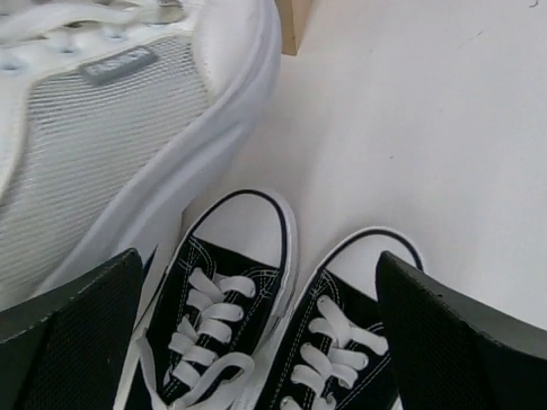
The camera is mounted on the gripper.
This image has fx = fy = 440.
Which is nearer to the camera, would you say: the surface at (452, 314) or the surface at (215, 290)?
The surface at (452, 314)

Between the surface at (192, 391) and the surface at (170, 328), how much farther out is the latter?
2.0 inches

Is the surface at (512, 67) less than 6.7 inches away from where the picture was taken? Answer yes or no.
No

